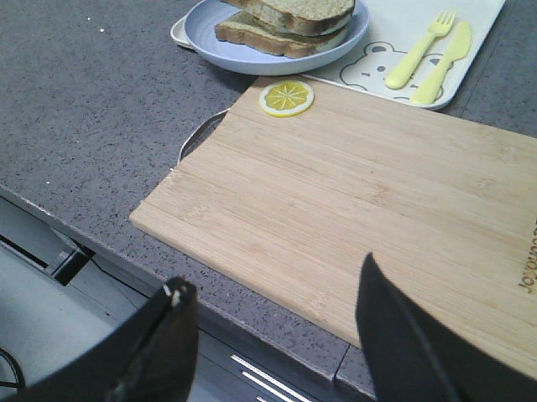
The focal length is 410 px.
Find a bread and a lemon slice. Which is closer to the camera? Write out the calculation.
Bread: pixel (241, 28), depth: about 49.7 cm
Lemon slice: pixel (286, 98), depth: about 43.8 cm
Depths: 43.8 < 49.7
Closer: lemon slice
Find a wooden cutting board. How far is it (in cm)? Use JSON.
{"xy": [280, 203], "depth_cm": 35.8}
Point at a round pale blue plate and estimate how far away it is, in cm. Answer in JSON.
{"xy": [196, 28], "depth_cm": 52.0}
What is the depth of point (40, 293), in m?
1.36
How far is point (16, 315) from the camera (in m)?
1.32
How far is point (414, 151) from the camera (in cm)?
37.6
